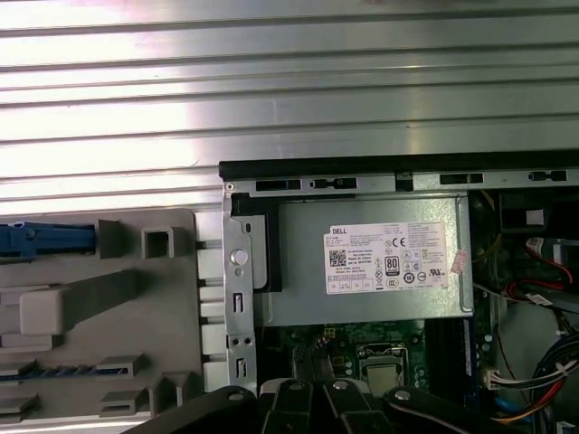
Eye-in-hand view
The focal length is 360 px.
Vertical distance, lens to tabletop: 14.8 inches
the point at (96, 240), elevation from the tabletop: 1.6 inches
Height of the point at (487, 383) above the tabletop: 1.4 inches
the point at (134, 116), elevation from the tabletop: 0.0 inches
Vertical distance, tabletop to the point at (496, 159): 6.6 inches
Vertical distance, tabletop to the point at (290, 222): 6.1 inches
